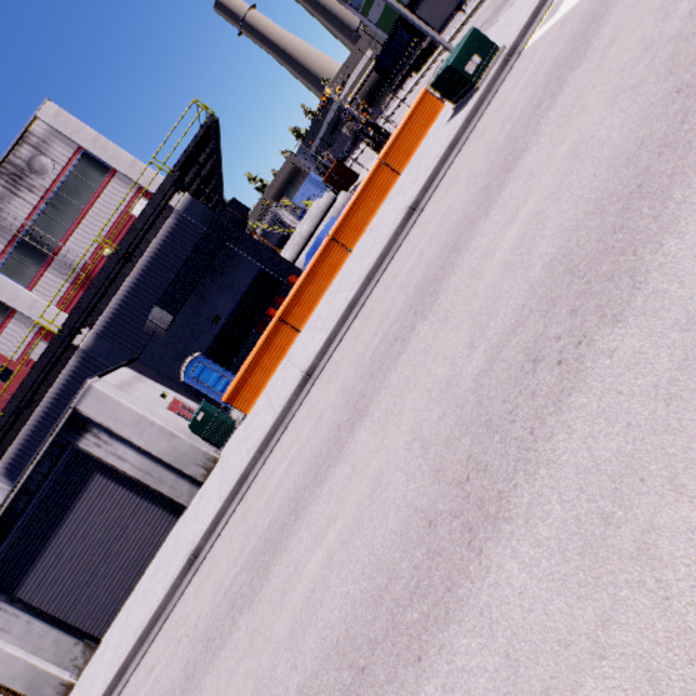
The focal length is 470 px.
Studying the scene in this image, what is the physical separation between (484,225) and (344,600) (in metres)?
5.55

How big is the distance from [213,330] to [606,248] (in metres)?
20.8

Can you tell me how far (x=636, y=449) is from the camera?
3.14 m

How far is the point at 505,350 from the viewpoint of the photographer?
502 cm

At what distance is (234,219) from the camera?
2207 centimetres

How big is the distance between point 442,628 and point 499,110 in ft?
35.0

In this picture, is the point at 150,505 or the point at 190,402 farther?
the point at 190,402

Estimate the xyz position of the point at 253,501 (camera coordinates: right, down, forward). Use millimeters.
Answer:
(-2022, 3182, 10191)

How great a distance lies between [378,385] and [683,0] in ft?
21.1

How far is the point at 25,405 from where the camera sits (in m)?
20.2

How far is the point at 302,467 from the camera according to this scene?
8.63m

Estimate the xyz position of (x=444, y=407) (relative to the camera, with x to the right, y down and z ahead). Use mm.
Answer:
(1059, 638, 5445)

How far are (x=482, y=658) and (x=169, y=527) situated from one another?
48.8ft

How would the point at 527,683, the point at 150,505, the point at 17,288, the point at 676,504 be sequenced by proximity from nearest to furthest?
the point at 676,504, the point at 527,683, the point at 150,505, the point at 17,288

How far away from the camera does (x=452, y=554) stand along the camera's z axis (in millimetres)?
4055

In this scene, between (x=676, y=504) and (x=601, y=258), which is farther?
(x=601, y=258)

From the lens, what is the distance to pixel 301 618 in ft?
18.5

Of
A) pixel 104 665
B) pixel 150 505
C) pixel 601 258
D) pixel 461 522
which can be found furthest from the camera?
pixel 150 505

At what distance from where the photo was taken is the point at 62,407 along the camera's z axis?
856 inches

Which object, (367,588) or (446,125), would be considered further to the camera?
(446,125)

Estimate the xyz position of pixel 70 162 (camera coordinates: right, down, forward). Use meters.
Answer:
(-13.21, -8.87, 20.96)

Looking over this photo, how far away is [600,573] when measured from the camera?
291 centimetres

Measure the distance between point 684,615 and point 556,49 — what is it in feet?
34.7
